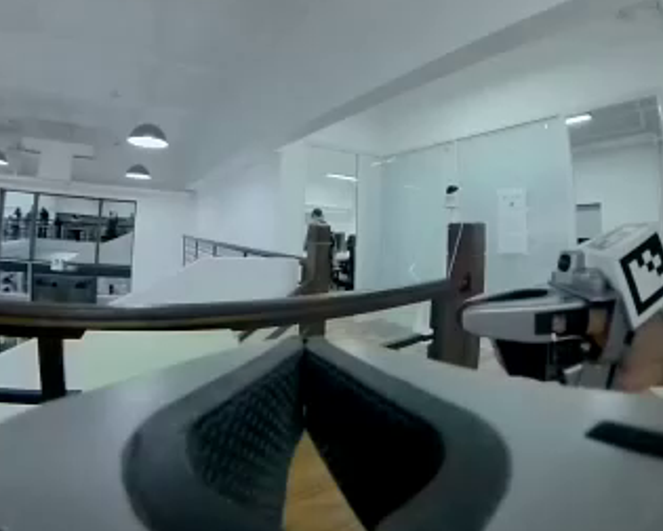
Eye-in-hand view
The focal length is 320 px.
Input: Can you tell me whether the surface at [514, 152] or the railing near [32, 319] is closer to the camera?
[A] the surface at [514, 152]
[B] the railing near [32, 319]
Output: [B]
Input: Less than 6 m from the camera: is that where the surface at [287, 85] is?
[A] Yes
[B] No
Output: [A]
Input: Quick one: depth of the surface at [302, 131]?
[A] 1.4 m
[B] 2.0 m
[C] 2.8 m
[D] 3.9 m
Output: [C]
Input: Which one is farther, camera-wise: the surface at [125, 312] or the surface at [541, 70]?
[A] the surface at [125, 312]
[B] the surface at [541, 70]
Output: [B]
